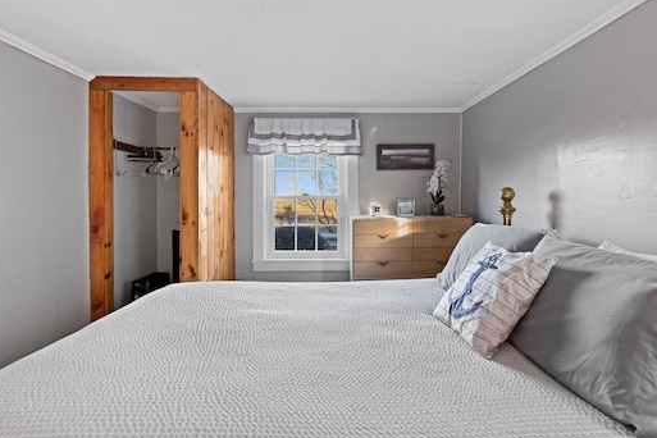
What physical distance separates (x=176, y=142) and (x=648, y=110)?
4.14 metres

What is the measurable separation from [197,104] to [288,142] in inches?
44.4

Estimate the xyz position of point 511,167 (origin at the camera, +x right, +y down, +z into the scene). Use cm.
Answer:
(142, -40, 293)

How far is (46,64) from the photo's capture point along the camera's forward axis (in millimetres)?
2624

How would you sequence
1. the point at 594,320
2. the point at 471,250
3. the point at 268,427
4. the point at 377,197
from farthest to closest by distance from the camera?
the point at 377,197 → the point at 471,250 → the point at 594,320 → the point at 268,427

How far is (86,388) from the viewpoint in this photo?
3.43ft

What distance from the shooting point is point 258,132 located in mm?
4014

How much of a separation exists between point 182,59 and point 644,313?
9.12 ft

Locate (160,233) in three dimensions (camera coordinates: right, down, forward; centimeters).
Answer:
(-187, 16, 436)

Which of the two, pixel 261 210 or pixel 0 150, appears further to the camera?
pixel 261 210

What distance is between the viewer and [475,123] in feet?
12.1

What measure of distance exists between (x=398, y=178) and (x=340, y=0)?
2.56 metres

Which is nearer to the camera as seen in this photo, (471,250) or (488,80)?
(471,250)

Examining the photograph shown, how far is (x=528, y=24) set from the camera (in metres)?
1.98

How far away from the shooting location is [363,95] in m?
3.51

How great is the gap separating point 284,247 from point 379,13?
284cm

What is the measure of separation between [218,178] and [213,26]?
1.73 m

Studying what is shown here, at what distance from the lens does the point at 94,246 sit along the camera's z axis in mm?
3178

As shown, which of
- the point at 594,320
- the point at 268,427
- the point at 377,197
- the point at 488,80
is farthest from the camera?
the point at 377,197

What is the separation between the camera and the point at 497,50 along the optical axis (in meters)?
2.36

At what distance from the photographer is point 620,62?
1772mm

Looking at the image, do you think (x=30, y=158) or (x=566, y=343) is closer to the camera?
(x=566, y=343)

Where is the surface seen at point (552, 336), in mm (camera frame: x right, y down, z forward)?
(683, 355, 1167)
